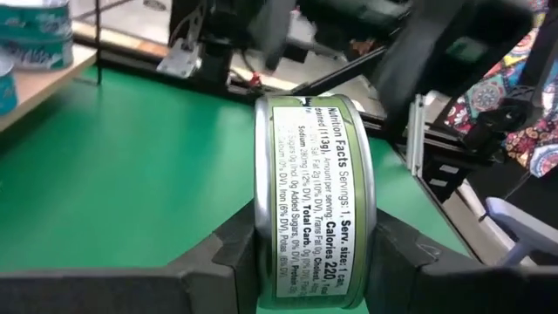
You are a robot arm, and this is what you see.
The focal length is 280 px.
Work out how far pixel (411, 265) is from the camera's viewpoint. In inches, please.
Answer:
I'd say 2.4 in.
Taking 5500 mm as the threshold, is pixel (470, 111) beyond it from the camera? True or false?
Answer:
false
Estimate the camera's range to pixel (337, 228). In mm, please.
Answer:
It's roughly 78 mm from the lens.
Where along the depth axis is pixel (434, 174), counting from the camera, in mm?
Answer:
615 mm from the camera.
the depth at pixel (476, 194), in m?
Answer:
I'd estimate 2.161 m.
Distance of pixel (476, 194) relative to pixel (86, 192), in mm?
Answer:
Close to 2558 mm.
